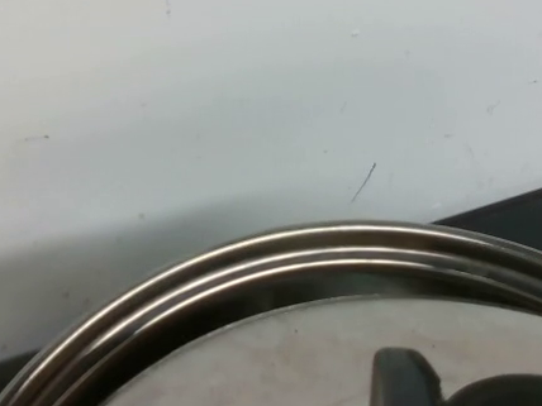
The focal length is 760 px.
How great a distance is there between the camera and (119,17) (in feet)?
0.897

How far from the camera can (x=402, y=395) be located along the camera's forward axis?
0.315 ft

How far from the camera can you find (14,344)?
14.27 inches

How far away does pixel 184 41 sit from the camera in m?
0.289

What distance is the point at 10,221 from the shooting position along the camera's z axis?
1.042 feet

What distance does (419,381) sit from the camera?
3.93 inches
